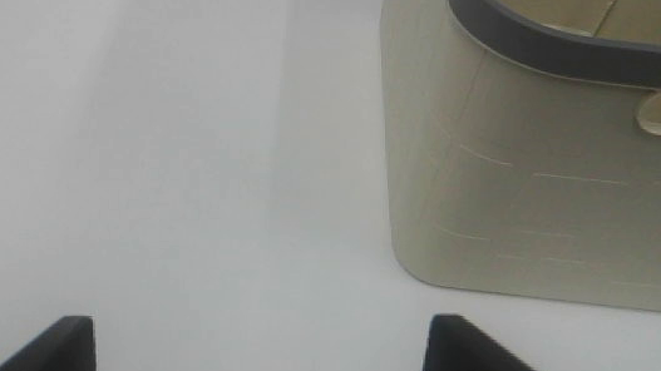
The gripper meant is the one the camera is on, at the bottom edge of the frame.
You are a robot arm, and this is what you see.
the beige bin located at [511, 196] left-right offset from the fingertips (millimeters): 133 to the right
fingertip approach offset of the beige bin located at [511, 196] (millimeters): 198
